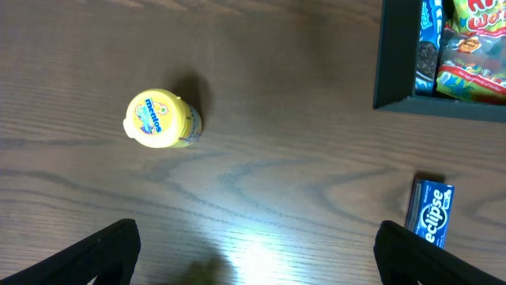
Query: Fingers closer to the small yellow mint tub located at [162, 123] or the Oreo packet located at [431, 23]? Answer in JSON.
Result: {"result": "small yellow mint tub"}
